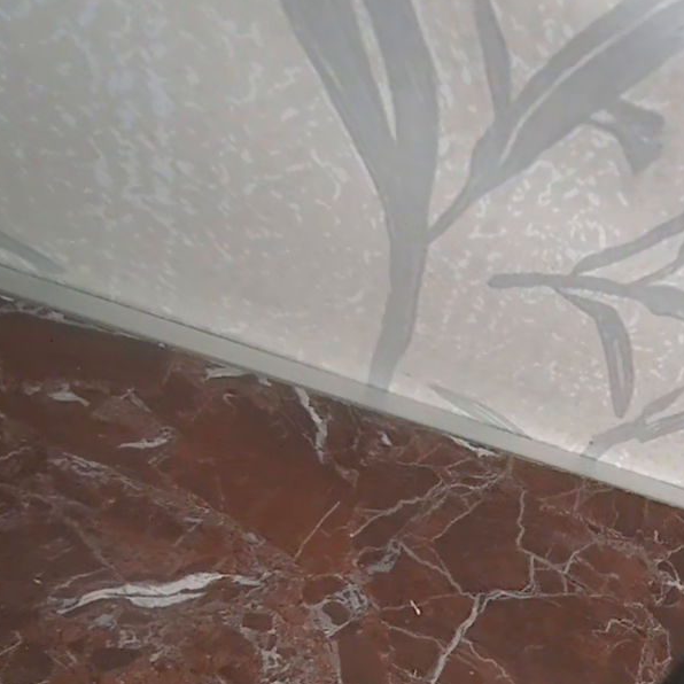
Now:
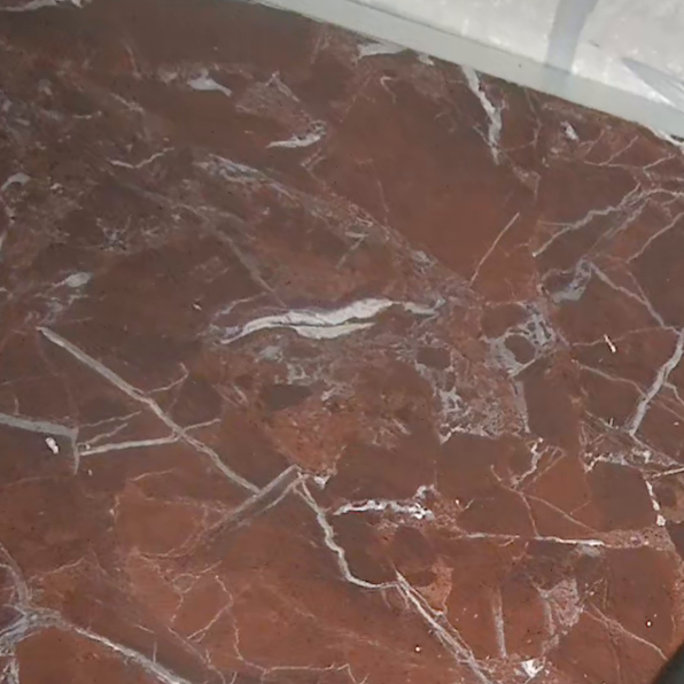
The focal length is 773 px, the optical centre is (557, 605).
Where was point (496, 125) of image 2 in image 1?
[322, 433]
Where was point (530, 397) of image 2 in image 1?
[344, 654]
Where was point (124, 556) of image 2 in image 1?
out of view
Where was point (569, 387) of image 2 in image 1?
[379, 644]
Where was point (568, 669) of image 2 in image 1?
out of view
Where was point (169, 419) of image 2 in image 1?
out of view
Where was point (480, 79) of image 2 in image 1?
[310, 397]
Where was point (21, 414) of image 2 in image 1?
out of view
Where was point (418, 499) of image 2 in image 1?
out of view
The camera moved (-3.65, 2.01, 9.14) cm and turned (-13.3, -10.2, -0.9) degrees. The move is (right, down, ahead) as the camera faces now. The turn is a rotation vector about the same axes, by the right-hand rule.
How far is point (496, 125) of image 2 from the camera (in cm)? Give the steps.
In image 1: (322, 433)
Lens distortion: small, but non-square pixels can throw off triangulation
Depth ≈ 50.6 cm
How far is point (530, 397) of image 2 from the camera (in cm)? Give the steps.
In image 1: (344, 654)
Lens distortion: small, but non-square pixels can throw off triangulation
Depth ≈ 47.9 cm
